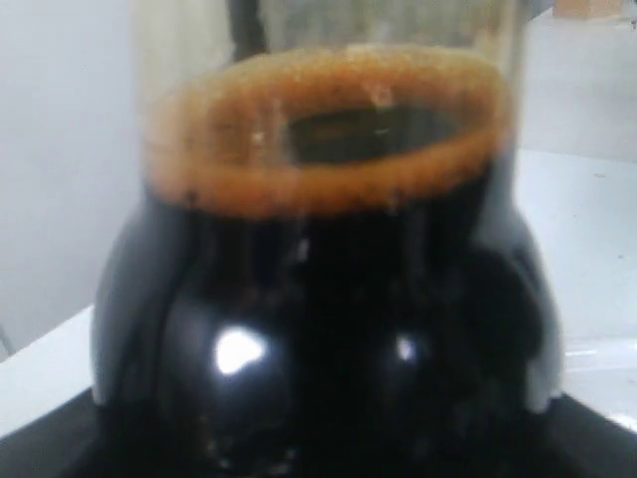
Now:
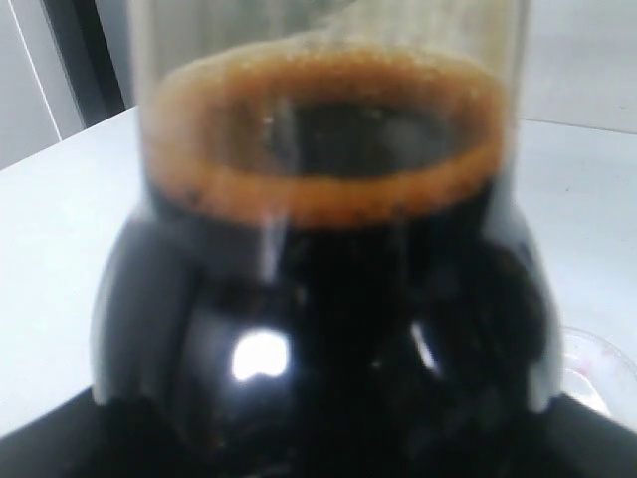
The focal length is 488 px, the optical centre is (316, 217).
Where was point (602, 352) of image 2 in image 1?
out of view
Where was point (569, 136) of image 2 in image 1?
out of view
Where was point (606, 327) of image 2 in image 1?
out of view
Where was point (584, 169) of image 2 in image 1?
out of view
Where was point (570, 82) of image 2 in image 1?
out of view
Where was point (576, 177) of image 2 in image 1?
out of view
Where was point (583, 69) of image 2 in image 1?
out of view
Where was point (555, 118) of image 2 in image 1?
out of view
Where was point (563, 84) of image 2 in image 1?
out of view
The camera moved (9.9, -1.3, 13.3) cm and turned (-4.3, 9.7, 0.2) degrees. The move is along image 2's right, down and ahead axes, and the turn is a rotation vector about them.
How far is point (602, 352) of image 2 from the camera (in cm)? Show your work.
In image 1: out of view, so can't triangulate
Estimated depth ≈ 26.6 cm
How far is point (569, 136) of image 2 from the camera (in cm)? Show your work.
In image 1: out of view, so can't triangulate
Estimated depth ≈ 49.0 cm
